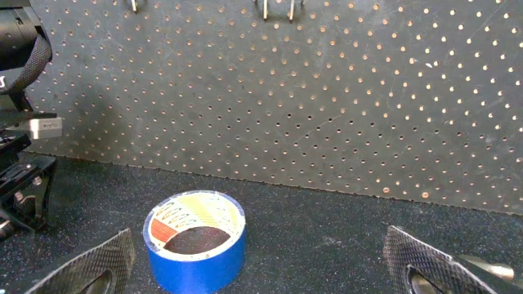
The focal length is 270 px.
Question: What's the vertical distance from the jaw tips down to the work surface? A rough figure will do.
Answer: 16 centimetres

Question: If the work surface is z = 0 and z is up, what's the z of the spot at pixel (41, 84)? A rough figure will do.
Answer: 11 centimetres

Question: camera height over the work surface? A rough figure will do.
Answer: 24 centimetres

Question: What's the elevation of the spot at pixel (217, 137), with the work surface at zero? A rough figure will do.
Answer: 6 centimetres

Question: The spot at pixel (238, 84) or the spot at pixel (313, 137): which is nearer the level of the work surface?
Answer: the spot at pixel (313, 137)

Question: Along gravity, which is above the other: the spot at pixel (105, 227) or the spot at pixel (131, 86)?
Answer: the spot at pixel (131, 86)

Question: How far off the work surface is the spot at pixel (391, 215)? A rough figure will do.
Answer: 0 centimetres

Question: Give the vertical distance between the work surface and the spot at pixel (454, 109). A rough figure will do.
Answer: 13 centimetres

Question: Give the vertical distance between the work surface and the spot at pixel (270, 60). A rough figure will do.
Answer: 17 centimetres

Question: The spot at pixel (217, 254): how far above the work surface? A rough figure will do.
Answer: 5 centimetres

